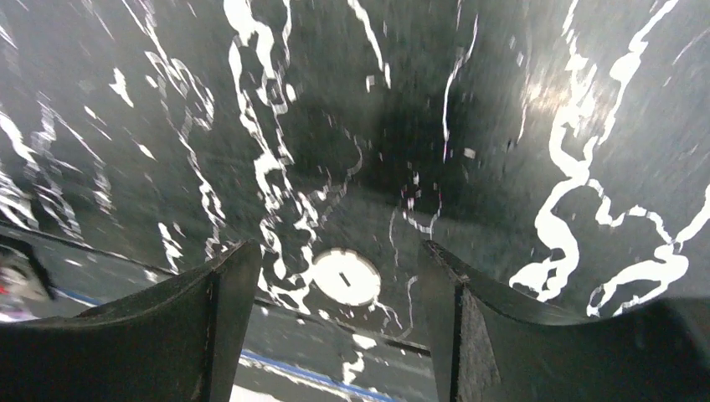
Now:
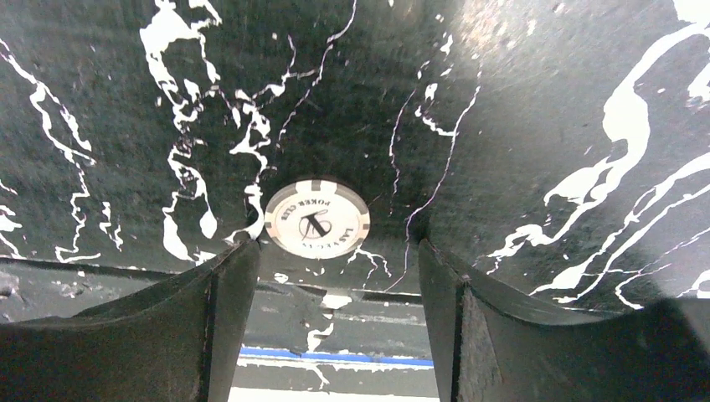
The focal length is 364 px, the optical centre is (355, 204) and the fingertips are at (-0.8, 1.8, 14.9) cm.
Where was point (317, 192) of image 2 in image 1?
[344, 256]
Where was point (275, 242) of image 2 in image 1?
[320, 287]
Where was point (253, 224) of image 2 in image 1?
[305, 271]
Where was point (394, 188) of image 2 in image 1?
[395, 261]
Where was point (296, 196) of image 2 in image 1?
[331, 257]
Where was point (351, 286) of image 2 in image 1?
[372, 330]
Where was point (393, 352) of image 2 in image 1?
[414, 399]
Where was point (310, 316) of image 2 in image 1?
[344, 350]
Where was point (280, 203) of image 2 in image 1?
[321, 260]
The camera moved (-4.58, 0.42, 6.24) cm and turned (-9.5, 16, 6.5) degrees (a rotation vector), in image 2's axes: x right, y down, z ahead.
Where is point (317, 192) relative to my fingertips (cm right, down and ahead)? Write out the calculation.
Same point in image 1: (344, 256)
Lens distortion: small
Without the rotation = (344, 256) rotated by (9.5, -16, -6.5) degrees = (242, 203)
Disparity in x = 242 - 317 = -75 px
Pixels from centre = 242 - 355 = -113 px
Depth = (focal length * move right - pixels from centre * move ahead) / disparity = (364 * (-4.58) - (-113) * 6.24) / (-75) = (-1667.12 - (-705.12)) / (-75) = -962 / (-75) = 12.8 cm
Right of the camera = (x - centre x) * depth / focal length = (317 - 355) * 12.8 / 364 = -1.3 cm
Down from the camera = (y - centre y) * depth / focal length = (192 - 204) * 12.8 / 364 = -0.4 cm
Offset = (right, down, depth) - fingertips = (-1.3, -0.4, 12.8) - (-0.8, 1.8, 14.9) = (-0.5, -2.2, -2.1) cm
Between the fingers? no
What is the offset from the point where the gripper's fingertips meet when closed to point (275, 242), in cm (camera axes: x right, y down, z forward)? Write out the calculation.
Same point in image 1: (320, 287)
Lens distortion: small
Without the rotation = (320, 287) rotated by (9.5, -16, -6.5) degrees = (221, 238)
Disparity in x = 221 - 275 = -54 px
Pixels from centre = 221 - 355 = -134 px
Depth = (focal length * move right - pixels from centre * move ahead) / disparity = (364 * (-4.58) - (-134) * 6.24) / (-54) = (-1667.12 - (-836.16)) / (-54) = -830.96 / (-54) = 15.4 cm
Right of the camera = (x - centre x) * depth / focal length = (275 - 355) * 15.4 / 364 = -3.4 cm
Down from the camera = (y - centre y) * depth / focal length = (242 - 204) * 15.4 / 364 = 1.6 cm
Offset = (right, down, depth) - fingertips = (-3.4, 1.6, 15.4) - (-0.8, 1.8, 14.9) = (-2.6, -0.2, 0.5) cm
Between the fingers? maybe
